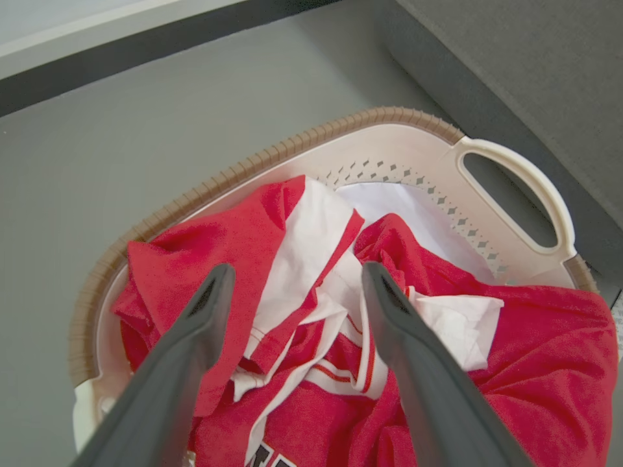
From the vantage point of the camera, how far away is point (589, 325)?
0.695 ft

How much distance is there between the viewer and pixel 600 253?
36.5cm

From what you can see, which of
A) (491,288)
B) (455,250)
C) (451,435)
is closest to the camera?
(451,435)

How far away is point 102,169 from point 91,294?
10.10 inches

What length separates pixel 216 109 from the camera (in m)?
0.413

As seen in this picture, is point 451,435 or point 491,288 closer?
point 451,435

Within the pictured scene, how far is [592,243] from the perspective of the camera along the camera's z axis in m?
0.365

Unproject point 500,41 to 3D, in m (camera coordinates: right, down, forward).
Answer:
(0.190, -0.193, 0.327)

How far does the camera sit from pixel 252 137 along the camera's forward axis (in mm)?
406

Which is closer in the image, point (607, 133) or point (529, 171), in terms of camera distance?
point (529, 171)

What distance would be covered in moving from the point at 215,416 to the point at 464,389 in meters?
0.145

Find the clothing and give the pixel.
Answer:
(324, 286)

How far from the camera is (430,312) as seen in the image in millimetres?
203

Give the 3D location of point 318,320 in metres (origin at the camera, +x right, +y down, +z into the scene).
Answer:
(0.005, 0.057, 0.204)

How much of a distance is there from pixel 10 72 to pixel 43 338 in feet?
0.911

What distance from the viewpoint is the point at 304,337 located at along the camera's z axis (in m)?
0.196

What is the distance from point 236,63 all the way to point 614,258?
0.530 metres

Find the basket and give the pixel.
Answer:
[517,188]

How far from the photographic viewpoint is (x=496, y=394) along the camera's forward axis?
19.3 centimetres
